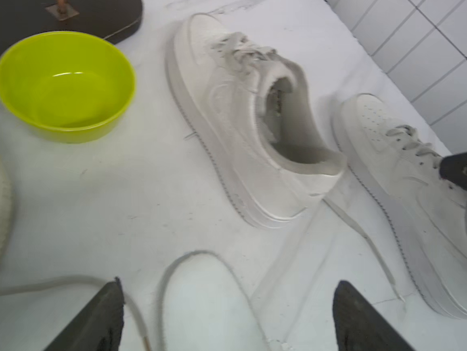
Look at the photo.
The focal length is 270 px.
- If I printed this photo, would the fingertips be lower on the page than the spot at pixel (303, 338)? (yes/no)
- no
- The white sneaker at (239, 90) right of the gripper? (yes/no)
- yes
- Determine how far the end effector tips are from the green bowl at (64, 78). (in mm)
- 271 millimeters
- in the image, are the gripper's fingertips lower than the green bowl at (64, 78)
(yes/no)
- yes
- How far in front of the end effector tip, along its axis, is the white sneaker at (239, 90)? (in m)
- 0.181 meters
